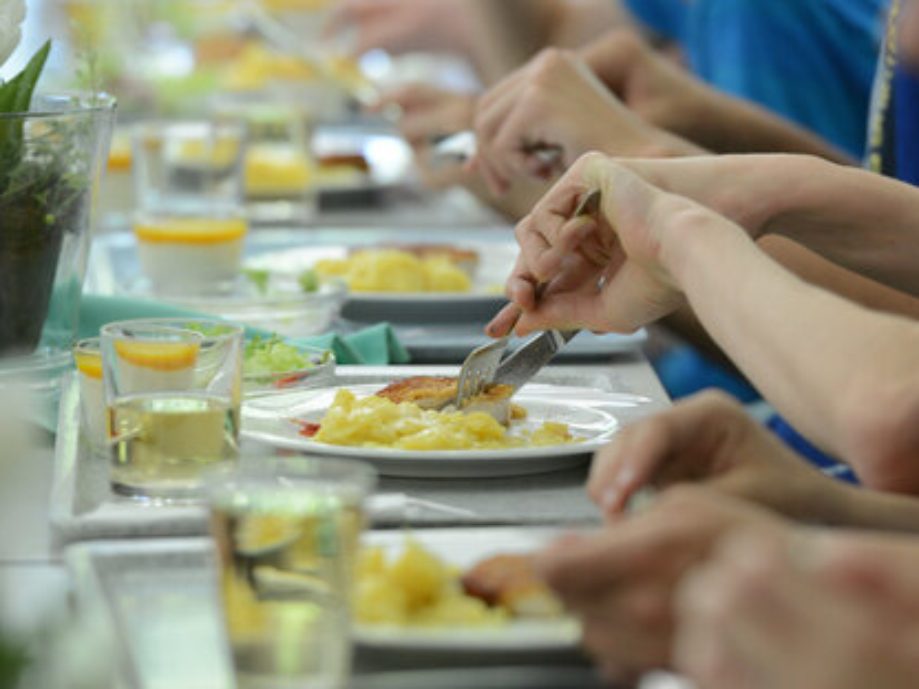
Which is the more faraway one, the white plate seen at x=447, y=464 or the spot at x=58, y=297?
In this photo, of the white plate seen at x=447, y=464 and the spot at x=58, y=297, the more distant one is the spot at x=58, y=297.
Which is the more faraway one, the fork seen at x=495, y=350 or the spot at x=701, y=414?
In this photo, of the fork seen at x=495, y=350 and the spot at x=701, y=414, the more distant one is the fork seen at x=495, y=350.
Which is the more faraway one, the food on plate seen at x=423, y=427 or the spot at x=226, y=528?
In this photo, of the food on plate seen at x=423, y=427 and the spot at x=226, y=528, the more distant one is the food on plate seen at x=423, y=427.
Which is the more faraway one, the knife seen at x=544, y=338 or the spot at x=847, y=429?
In this photo, of the knife seen at x=544, y=338 and the spot at x=847, y=429, the more distant one is the knife seen at x=544, y=338.
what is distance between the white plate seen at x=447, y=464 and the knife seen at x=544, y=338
The distance from the white plate seen at x=447, y=464 to the knife seen at x=544, y=338 is 8.7 in.
